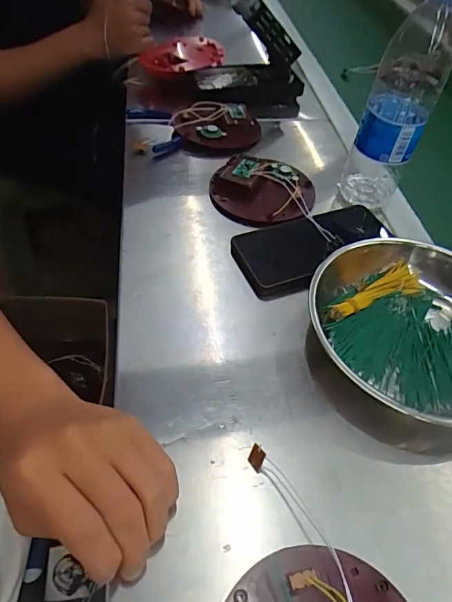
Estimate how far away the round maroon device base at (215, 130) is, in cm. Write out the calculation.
Opposite edges: (170, 124), (261, 131)
True size ≈ 12.3 cm
Apparent size = √((261 − 170)² + (131 − 124)²) = 91 px
Focal length ≈ 430 px
Distance from the camera = focal length × true size ÷ apparent size = 430 × 12.3 ÷ 91 = 58.1 cm
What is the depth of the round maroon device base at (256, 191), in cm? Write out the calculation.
Opposite edges: (209, 184), (314, 201)
True size ≈ 12.3 cm
Apparent size = √((314 − 209)² + (201 − 184)²) = 106 px
Distance from the camera = focal length × true size ÷ apparent size = 430 × 12.3 ÷ 106 = 49.9 cm
